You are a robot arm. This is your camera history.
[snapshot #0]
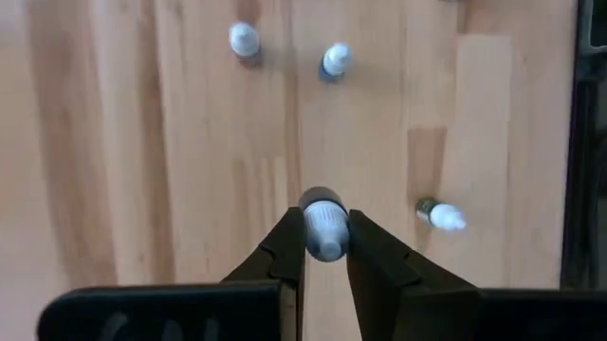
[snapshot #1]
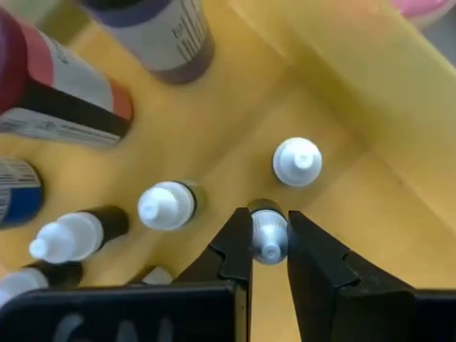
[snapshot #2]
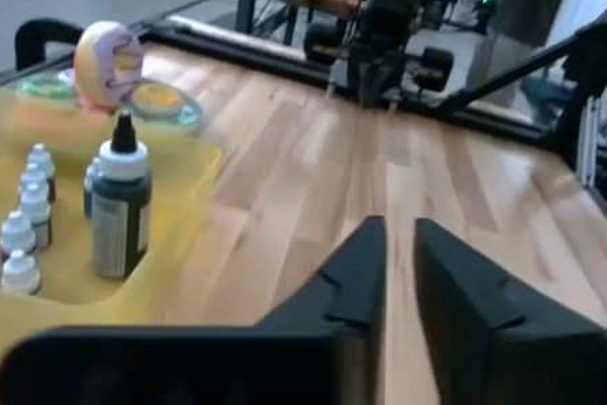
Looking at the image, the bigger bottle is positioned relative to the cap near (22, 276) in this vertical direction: up.
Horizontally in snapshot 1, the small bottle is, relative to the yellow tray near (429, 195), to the left.
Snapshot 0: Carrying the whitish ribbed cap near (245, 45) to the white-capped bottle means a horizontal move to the right in the frame.
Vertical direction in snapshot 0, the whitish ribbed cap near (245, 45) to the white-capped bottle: down.
